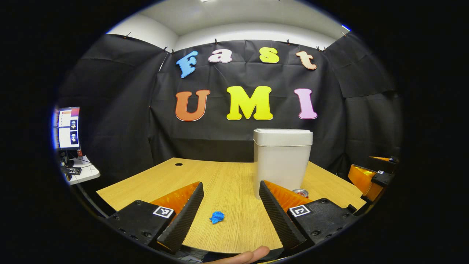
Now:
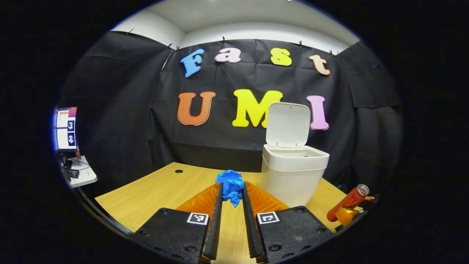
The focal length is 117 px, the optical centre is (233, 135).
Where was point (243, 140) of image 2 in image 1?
[237, 132]
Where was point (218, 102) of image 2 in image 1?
[212, 99]
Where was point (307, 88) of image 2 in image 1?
[295, 83]
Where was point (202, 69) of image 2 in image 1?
[197, 69]
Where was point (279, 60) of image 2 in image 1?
[267, 58]
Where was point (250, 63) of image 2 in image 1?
[240, 62]
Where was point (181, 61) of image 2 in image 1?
[177, 62]
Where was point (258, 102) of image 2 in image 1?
[249, 96]
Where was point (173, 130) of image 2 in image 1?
[171, 127]
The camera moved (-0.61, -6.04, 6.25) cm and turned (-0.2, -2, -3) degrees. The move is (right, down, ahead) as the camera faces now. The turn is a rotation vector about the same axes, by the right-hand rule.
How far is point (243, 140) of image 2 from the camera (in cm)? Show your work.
In image 1: (237, 132)
Lens distortion: small
Corrected for the turn = (237, 132) rotated by (0.2, 2, 3) degrees = (241, 132)
Shift in y = 132 - 140 = -8 px, too small to triangulate
Estimated depth ≈ 75.6 cm
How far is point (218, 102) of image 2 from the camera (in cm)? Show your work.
In image 1: (212, 99)
Lens distortion: too large to triangulate
Estimated depth ≈ 76.4 cm
